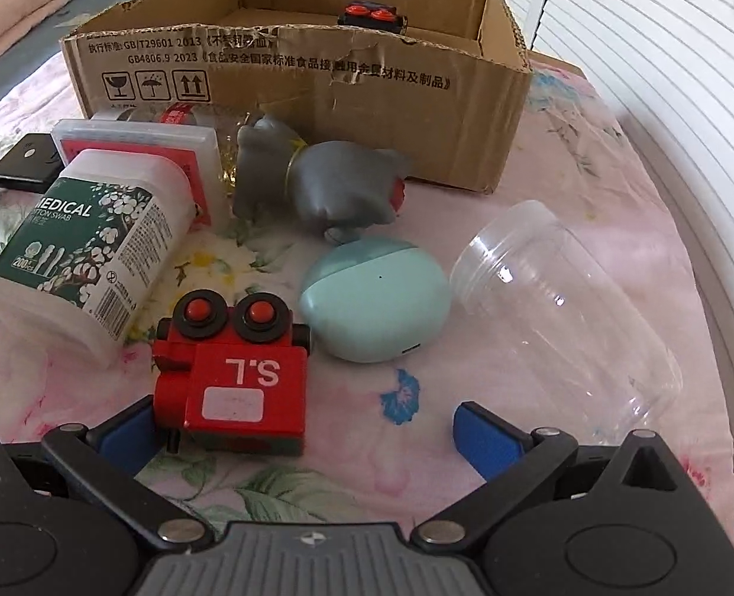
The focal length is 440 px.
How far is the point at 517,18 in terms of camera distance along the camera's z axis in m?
0.765

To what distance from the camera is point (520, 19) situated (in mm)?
747

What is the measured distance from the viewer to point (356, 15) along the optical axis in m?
0.294

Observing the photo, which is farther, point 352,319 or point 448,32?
point 448,32

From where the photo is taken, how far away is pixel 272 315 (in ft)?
0.458

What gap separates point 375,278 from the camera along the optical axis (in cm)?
16.3

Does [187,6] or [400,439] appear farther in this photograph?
[187,6]

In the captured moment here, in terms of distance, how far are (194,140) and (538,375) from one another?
166 mm

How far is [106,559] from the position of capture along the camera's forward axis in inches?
1.68

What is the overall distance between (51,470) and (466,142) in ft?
0.671

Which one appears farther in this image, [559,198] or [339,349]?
[559,198]

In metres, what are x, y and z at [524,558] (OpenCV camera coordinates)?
(0.022, 0.035, 0.050)

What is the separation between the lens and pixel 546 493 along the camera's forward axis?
7.3 centimetres

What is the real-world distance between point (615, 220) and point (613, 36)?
1.359 feet

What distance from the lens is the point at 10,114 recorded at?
25.6 cm

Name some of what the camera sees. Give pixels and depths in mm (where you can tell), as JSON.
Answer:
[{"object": "dark toy car", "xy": [372, 18], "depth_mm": 294}, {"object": "cotton swab tub", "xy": [91, 245], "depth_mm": 132}, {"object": "teal case", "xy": [375, 298], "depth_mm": 158}, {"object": "clear plastic cup", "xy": [571, 298]}, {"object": "open cardboard box", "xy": [304, 74], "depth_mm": 185}, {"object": "flat pink-edged case", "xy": [139, 145], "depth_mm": 159}]

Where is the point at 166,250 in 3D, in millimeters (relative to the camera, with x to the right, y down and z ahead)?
(-81, -19, 165)

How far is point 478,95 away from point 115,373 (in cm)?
19.2
